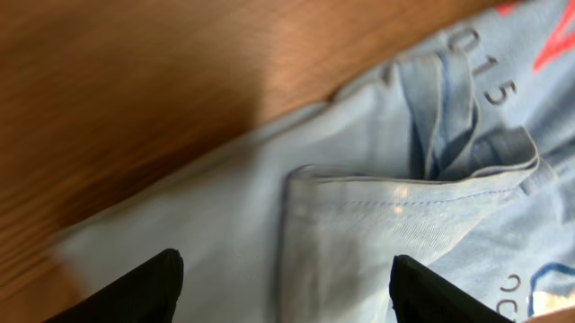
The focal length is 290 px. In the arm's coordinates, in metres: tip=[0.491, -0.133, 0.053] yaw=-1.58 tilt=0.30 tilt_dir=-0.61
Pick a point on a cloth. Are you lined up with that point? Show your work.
Cloth: at (426, 161)
Going straight down, the gripper lands at: (266, 203)
Offset right in the picture ≈ 0.088 m
Offset up in the picture ≈ 0.021 m
Picture right, in the arm's axes = (cos(yaw), sin(yaw)) = (cos(-1.58), sin(-1.58)) = (-0.009, -1.000)
Picture up, in the arm's axes = (-sin(yaw), cos(yaw)) = (1.000, -0.009)
Move = offset right * picture right + offset up * picture up = 0.088 * (-0.009, -1.000) + 0.021 * (1.000, -0.009) = (0.020, -0.088) m
Goal = tip + move = (0.491, -0.133) + (0.020, -0.088) = (0.511, -0.221) m
Length of the move = sqrt(0.020^2 + (-0.088)^2) = 0.090 m
Lined up (within 0.02 m)? 0.090 >= 0.02, so no
